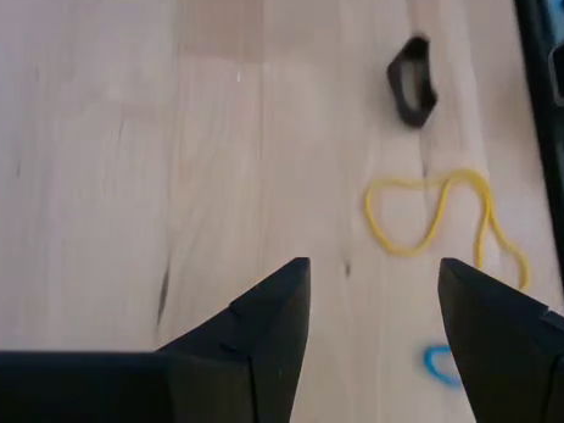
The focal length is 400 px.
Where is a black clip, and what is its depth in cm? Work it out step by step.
Location: (413, 55)
Edges: (405, 45), (418, 127)
Apparent size = √((418 - 405)² + (127 - 45)²) = 83 px
True size ≈ 4.9 cm
Depth = focal length × true size / apparent size = 400 × 4.9 / 83 = 23.6 cm
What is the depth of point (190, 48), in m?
0.208
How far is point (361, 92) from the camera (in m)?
0.234
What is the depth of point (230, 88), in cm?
20.9
